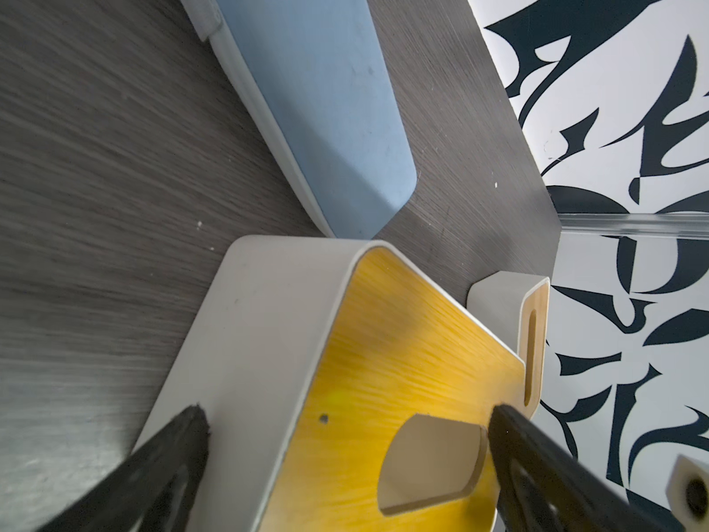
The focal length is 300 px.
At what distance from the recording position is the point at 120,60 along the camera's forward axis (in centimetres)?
11.2

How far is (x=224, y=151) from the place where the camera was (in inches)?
5.70

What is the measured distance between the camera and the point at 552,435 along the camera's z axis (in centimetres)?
65.7

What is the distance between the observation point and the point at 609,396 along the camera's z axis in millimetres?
618

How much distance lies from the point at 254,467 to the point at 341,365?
0.108 ft

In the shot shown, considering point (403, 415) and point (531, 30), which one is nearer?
point (403, 415)

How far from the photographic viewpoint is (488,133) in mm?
364

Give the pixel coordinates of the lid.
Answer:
(393, 350)

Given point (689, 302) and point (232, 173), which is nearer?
point (232, 173)

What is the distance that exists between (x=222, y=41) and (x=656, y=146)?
2.076 feet

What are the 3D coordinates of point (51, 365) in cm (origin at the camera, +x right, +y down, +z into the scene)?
(-11.5, 3.5, 10.9)

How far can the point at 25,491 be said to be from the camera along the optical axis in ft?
0.358

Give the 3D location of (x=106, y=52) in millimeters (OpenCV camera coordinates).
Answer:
(-96, -77, 108)

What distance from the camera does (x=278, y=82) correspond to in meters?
0.124

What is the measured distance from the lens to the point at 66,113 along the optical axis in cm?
10.3

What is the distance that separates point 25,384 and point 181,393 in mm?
53

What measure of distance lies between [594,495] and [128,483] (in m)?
0.099

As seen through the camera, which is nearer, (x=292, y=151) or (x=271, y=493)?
(x=271, y=493)
